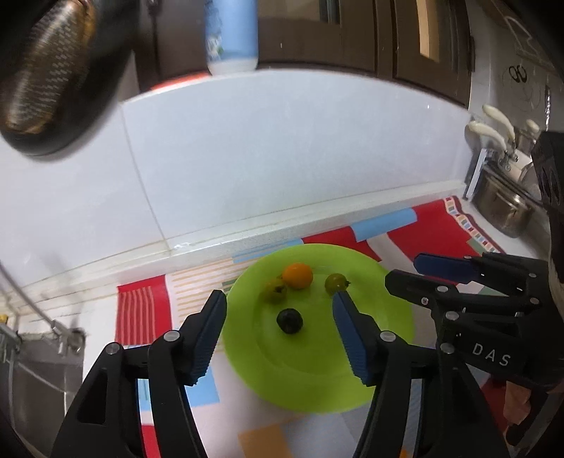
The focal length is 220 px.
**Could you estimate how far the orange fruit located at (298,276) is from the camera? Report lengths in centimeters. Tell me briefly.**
About 25.5 cm.

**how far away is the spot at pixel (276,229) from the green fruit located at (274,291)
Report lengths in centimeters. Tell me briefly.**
Best guess: 9.4 cm.

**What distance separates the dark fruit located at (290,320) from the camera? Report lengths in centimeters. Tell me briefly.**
Roughly 21.4 cm.

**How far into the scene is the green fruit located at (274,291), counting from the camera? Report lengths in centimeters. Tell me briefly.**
Roughly 24.3 cm.

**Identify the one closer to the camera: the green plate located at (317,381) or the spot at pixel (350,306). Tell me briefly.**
The nearer one is the spot at pixel (350,306).

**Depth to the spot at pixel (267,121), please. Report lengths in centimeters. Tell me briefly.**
21.5 cm or so.

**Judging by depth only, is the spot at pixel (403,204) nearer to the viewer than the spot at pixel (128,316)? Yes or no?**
No.

